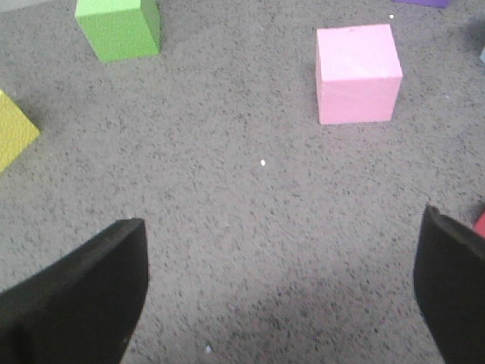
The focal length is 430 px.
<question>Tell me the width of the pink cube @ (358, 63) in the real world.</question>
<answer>6.5 cm</answer>
